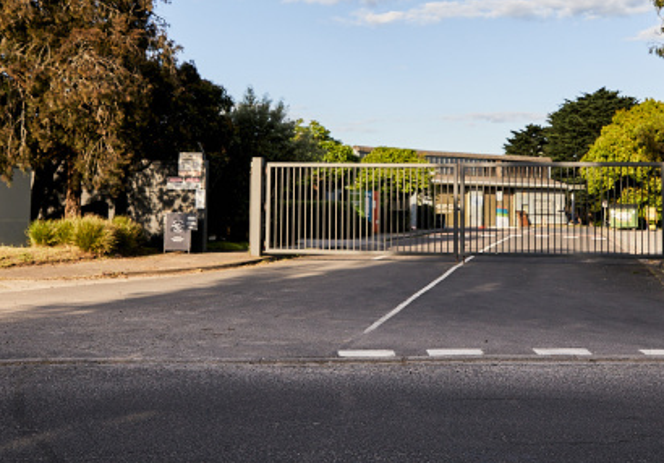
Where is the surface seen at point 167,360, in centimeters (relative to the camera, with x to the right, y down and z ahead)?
(-164, 127, 926)

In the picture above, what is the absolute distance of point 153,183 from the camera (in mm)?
26078

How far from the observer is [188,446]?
19.5 ft

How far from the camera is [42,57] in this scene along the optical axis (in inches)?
897

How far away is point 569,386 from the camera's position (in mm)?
7879

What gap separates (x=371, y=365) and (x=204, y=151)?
19.7 metres

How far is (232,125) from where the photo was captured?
28297 mm

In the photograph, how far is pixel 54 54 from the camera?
22385 mm

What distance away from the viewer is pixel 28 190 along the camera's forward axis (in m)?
24.5

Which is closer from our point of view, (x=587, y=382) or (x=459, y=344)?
(x=587, y=382)

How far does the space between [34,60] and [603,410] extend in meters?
19.2

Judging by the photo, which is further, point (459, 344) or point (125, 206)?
point (125, 206)

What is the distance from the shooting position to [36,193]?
27234mm

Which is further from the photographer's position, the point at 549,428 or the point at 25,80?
the point at 25,80

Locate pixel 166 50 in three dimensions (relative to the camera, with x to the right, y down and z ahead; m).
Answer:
(-4.47, -4.88, 24.09)

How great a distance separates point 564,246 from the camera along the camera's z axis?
3038cm

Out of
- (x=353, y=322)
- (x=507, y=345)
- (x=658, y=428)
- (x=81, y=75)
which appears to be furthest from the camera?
(x=81, y=75)

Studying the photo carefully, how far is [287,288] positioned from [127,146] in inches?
336

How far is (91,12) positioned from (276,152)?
10.8m

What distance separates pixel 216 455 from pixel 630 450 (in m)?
2.60

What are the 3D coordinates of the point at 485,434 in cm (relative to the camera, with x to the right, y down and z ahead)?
(104, 137, 624)

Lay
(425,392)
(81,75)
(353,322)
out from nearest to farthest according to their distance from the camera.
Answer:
1. (425,392)
2. (353,322)
3. (81,75)

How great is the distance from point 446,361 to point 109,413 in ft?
11.9
